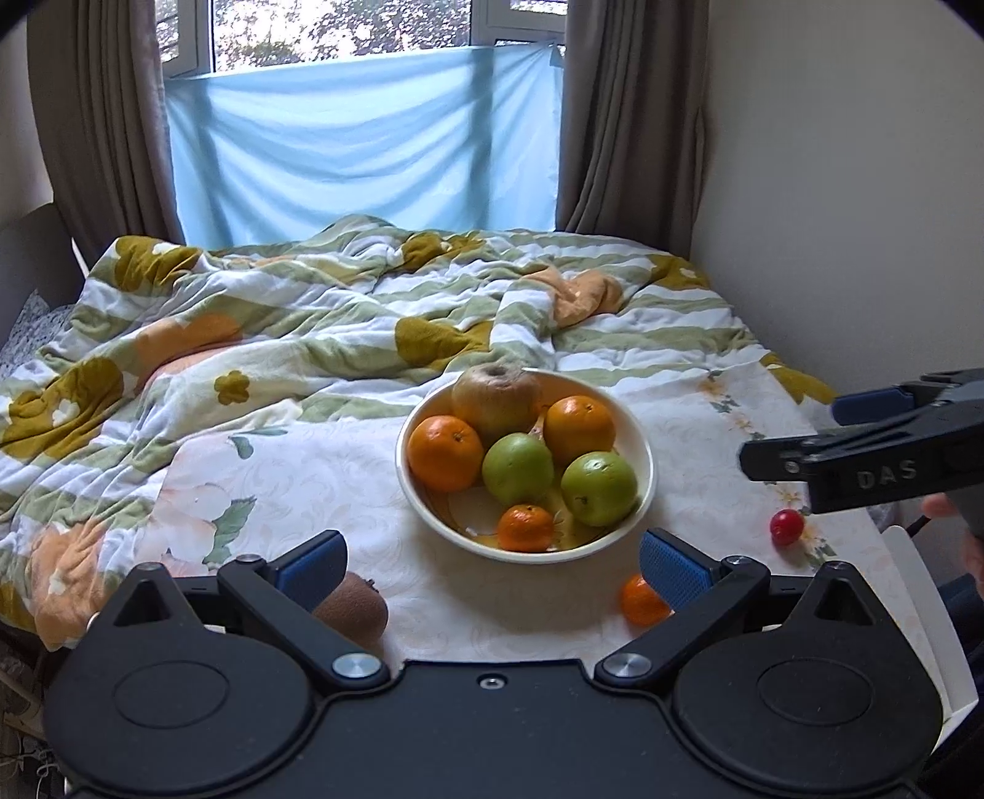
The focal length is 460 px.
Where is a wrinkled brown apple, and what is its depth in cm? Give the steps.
Location: (497, 397)
Endpoints: (454, 415), (539, 385)
Size in the image = sqrt((539 - 454)^2 + (415 - 385)^2) = 90 px
True size ≈ 6.9 cm
Distance = focal length * true size / size in the image = 460 * 6.9 / 90 = 35.3 cm
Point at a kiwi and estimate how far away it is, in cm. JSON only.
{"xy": [357, 611], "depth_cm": 23.8}
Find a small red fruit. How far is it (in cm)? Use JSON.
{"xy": [787, 525], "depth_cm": 30.4}
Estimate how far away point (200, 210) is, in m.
1.189
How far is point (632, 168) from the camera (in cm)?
121.9
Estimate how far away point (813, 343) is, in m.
0.849
